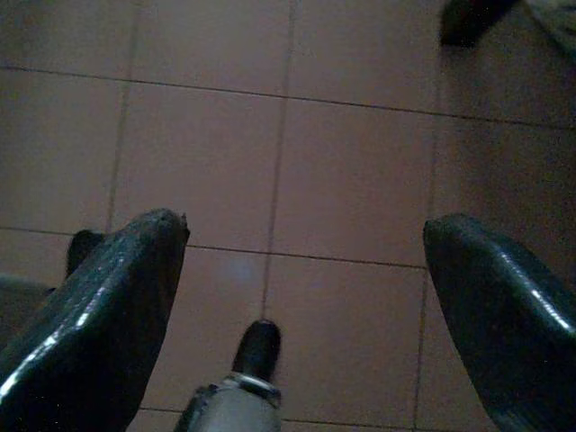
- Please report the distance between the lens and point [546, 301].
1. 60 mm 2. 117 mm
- 1
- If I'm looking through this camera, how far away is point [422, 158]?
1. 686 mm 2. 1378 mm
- 1
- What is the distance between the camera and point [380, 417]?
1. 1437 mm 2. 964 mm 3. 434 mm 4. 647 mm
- 4
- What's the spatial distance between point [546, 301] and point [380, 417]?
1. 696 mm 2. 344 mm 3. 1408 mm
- 1
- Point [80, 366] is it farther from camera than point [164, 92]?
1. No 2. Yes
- 1
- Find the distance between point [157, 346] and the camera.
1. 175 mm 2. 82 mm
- 2
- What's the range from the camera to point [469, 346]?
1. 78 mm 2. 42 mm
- 1
